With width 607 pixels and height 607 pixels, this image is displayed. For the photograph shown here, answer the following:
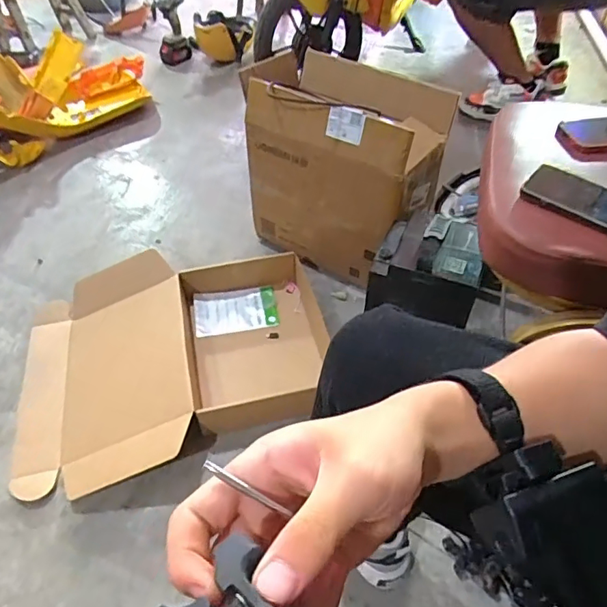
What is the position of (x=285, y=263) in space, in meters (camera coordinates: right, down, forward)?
(-0.042, -0.093, 1.185)

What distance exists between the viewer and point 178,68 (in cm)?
212.6

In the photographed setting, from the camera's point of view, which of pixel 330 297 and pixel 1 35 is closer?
pixel 330 297

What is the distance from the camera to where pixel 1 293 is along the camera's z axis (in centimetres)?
122.7

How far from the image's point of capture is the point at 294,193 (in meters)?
1.142

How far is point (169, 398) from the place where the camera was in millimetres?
1038

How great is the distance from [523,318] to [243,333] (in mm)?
621

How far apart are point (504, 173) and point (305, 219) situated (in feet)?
1.843

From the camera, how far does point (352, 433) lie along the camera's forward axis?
0.227 m

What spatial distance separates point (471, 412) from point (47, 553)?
2.608ft

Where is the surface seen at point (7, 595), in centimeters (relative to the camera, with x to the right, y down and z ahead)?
(-43.7, 43.1, 75.8)

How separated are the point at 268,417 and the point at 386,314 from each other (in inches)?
22.15

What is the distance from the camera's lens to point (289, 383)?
1036 millimetres

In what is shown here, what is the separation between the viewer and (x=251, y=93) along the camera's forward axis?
40.35 inches

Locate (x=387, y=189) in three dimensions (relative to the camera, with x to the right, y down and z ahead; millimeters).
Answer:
(166, -224, 1009)

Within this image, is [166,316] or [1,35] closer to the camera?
[166,316]

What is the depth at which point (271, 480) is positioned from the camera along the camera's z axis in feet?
0.707

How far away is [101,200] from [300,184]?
735 millimetres

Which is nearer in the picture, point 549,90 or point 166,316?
point 166,316

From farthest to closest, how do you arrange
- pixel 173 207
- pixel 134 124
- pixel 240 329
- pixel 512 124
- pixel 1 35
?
pixel 1 35 → pixel 134 124 → pixel 173 207 → pixel 240 329 → pixel 512 124

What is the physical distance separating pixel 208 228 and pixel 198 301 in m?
0.295

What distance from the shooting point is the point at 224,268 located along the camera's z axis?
1.165m

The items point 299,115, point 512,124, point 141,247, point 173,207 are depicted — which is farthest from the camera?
point 173,207
